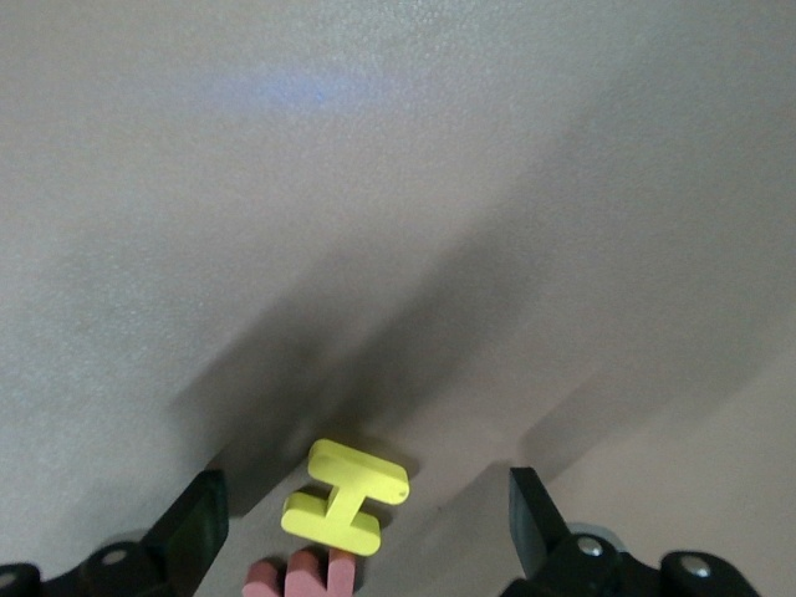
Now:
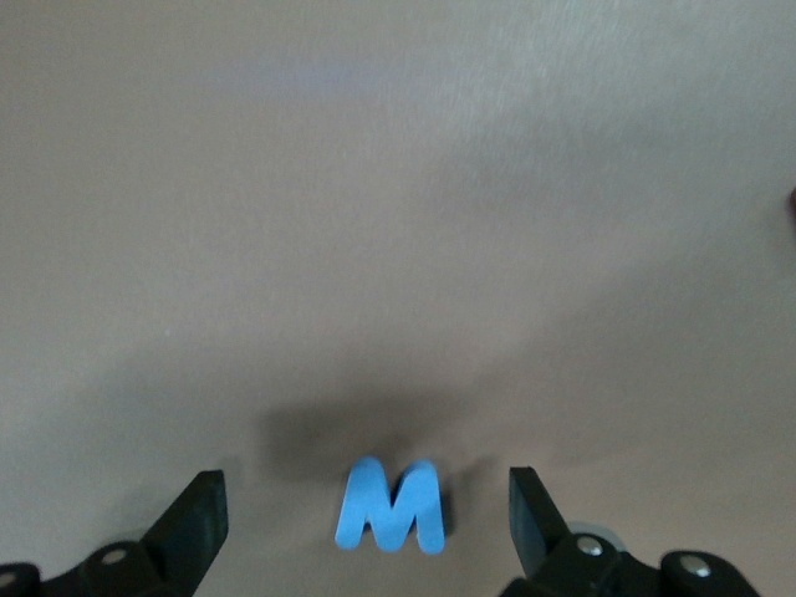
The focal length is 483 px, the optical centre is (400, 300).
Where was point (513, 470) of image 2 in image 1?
on the gripper
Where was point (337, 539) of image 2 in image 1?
out of view
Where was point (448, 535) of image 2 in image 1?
out of view
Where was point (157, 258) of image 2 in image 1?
out of view
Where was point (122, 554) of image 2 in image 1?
on the gripper
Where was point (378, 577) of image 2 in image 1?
out of view
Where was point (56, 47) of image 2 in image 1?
out of view
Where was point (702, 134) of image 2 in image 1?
hidden
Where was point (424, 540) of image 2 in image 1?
out of view
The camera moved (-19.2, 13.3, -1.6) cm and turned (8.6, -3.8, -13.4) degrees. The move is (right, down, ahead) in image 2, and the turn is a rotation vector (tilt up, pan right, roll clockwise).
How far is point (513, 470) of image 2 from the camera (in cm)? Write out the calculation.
In image 1: it moves with the camera, so can't triangulate
Estimated depth ≈ 14.5 cm
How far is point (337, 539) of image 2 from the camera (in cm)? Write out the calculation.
In image 1: out of view, so can't triangulate
Estimated depth ≈ 17.3 cm
